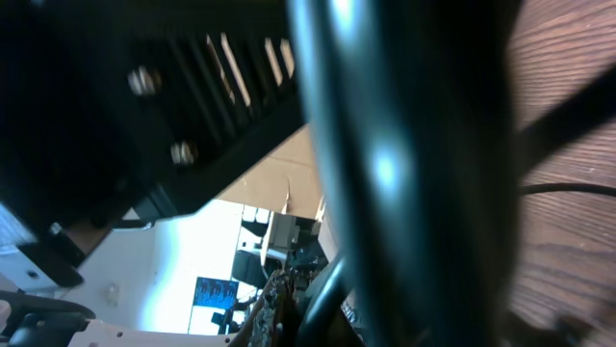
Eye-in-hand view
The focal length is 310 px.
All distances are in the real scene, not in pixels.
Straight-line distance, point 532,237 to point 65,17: 300 mm.
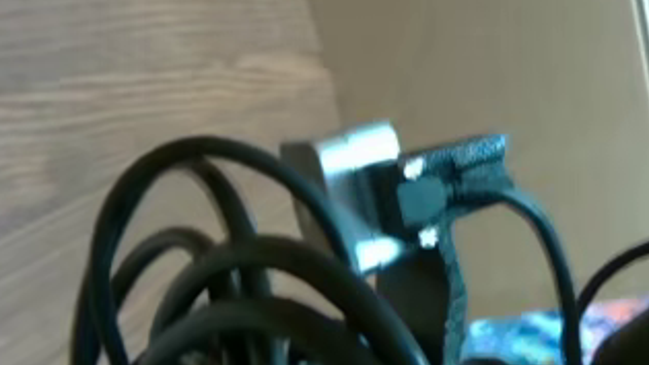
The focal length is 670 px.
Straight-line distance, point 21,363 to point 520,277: 686 mm.
